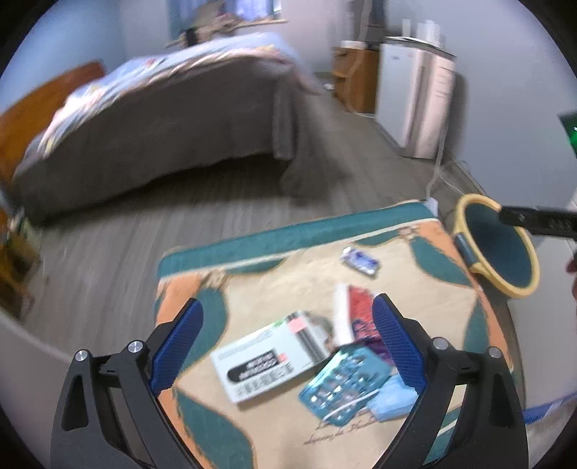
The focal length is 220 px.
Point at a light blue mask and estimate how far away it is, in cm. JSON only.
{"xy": [391, 399], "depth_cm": 18.3}
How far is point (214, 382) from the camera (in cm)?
22.3
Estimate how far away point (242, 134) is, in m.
0.643
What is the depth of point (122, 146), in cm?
62.0
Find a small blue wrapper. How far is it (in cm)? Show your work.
Position in the image: (361, 262)
Edges: (342, 252), (378, 270)
Size in the image = sqrt((378 - 342)^2 + (270 - 252)^2) = 40 px
Actual size: about 6.0 cm
Distance = focal length * actual size / size in the image = 220 * 6.0 / 40 = 33.0 cm
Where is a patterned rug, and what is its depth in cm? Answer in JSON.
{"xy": [252, 249], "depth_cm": 34.0}
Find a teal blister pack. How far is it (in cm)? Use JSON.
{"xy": [343, 391], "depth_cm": 20.0}
